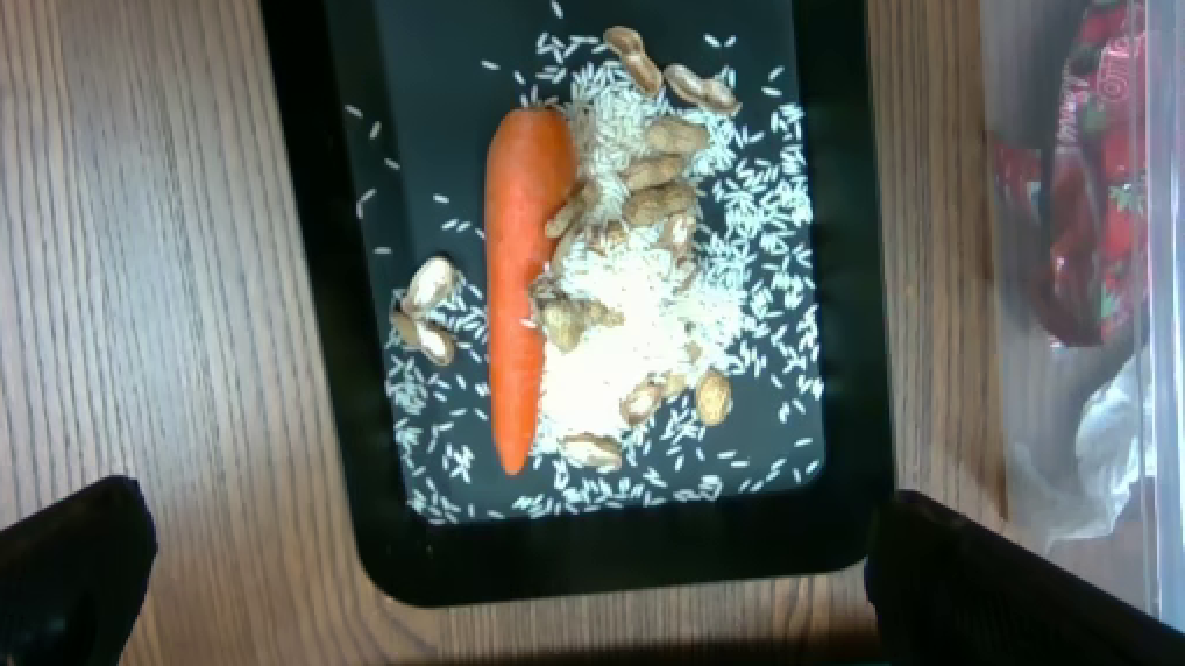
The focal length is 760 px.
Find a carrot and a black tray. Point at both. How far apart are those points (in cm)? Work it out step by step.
Carrot: pixel (534, 154), depth ~ 25.5 cm
Black tray: pixel (785, 532), depth ~ 29.5 cm
Offset in the image plane ~ 17.4 cm
Depth offset = 29.5 - 25.5 = 4.0 cm
Straight-line distance = sqrt(offset in the image plane**2 + depth offset**2) = sqrt(17.4**2 + 4.0**2) = 17.9 cm
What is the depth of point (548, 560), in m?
0.301
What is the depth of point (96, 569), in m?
0.083
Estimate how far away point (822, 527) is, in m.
0.294
